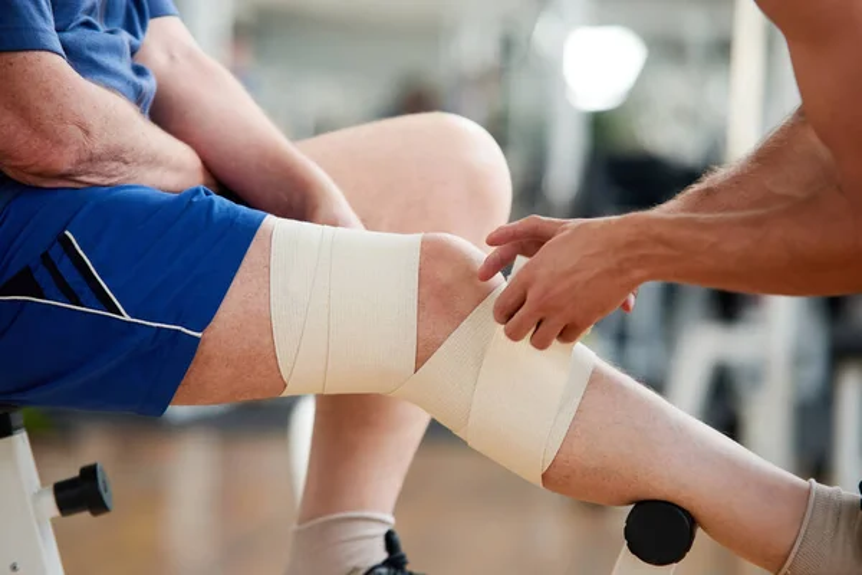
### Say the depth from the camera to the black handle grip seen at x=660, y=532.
1.57 m

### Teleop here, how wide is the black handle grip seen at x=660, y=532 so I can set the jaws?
0.06 m

